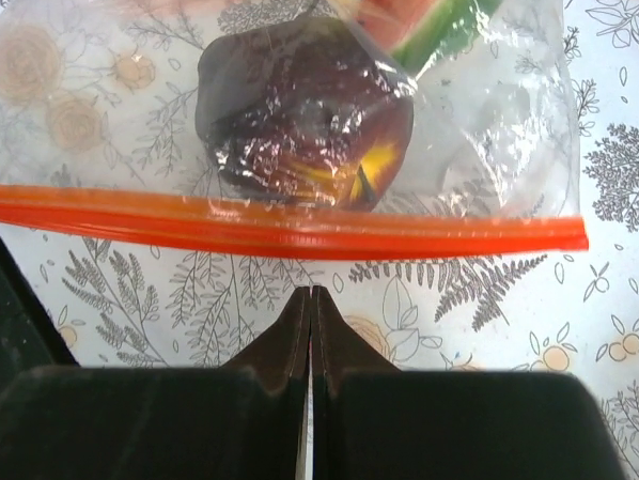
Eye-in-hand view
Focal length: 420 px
From where the camera is, is the spot at (275, 67) the more distant one compared to the spot at (224, 469)?
Yes
In three-dimensional space, how far apart are the spot at (460, 336) and the spot at (541, 87)?
12.5cm
How far into the scene is the spot at (417, 171), counting from the camera?
19.6cm, roughly.
For the log: distance between the spot at (224, 469) and the spot at (417, 171)?
Roughly 18.1cm.
